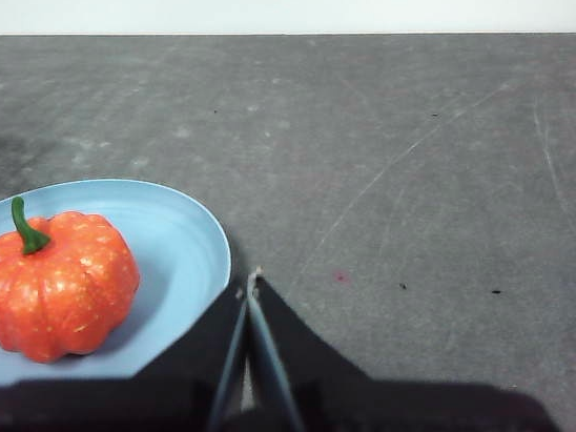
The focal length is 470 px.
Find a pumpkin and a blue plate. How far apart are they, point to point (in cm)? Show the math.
Pumpkin: pixel (55, 284), depth ≈ 22.7 cm
Blue plate: pixel (176, 229), depth ≈ 33.2 cm
Offset in the image plane ≈ 4.5 cm
Depth offset = 33.2 - 22.7 = 10.5 cm
Total distance = √(offset in the image plane² + depth offset²) = √(4.5² + 10.5²) = 11.4 cm
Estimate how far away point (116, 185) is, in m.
0.355
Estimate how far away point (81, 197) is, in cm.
35.4
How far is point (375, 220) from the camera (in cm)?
34.1
